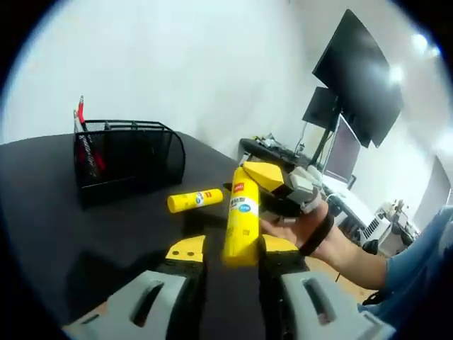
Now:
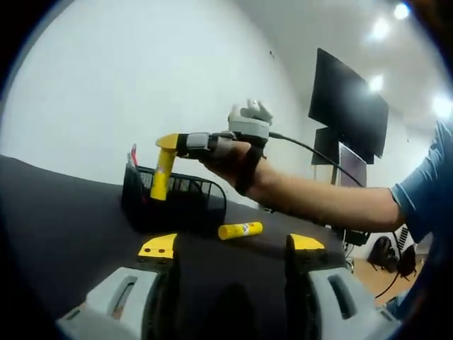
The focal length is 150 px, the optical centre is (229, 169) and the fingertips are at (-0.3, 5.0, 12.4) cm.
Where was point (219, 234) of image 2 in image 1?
[168, 205]
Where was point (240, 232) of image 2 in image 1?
[193, 203]
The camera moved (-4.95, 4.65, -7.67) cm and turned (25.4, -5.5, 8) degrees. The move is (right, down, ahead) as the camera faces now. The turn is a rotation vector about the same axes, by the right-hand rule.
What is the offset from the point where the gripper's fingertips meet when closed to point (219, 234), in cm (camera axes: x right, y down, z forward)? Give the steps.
Match in image 1: (168, 205)
Lens distortion: small
With the camera's turn undone = (168, 205) rotated by (-25.4, 5.5, -8) degrees = (183, 297)
Shift in y = 297 - 234 = 63 px
Pixels from centre = 297 - 169 = 128 px
Depth = (focal length * move down - pixels from centre * move ahead) / shift = (150 * 4.65 - 128 * (-7.67)) / 63 = (697.5 - (-981.76)) / 63 = 1679.26 / 63 = 26.7 cm
Right of the camera ≈ -1.8 cm
Down from the camera ≈ 12.3 cm
From the fingertips = (right, down, depth) - fingertips = (-1.8, 12.3, 26.7) - (-0.3, 5.0, 12.4) = (-1.5, 7.3, 14.3) cm
Between the fingers? no
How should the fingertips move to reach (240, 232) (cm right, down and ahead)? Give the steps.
Match in image 1: (193, 203)
Lens distortion: small
With the camera's turn undone = (193, 203) rotated by (-25.4, 5.5, -8) degrees = (213, 290)
Shift in y = 290 - 232 = 58 px
Pixels from centre = 290 - 169 = 121 px
Depth = (focal length * move down - pixels from centre * move ahead) / shift = (150 * 4.65 - 121 * (-7.67)) / 58 = (697.5 - (-928.07)) / 58 = 1625.57 / 58 = 28.0 cm
Right of the camera ≈ 2.3 cm
Down from the camera ≈ 12.5 cm
From the fingertips = (right, down, depth) - fingertips = (2.3, 12.5, 28.0) - (-0.3, 5.0, 12.4) = (2.6, 7.5, 15.6) cm
Between the fingers? no
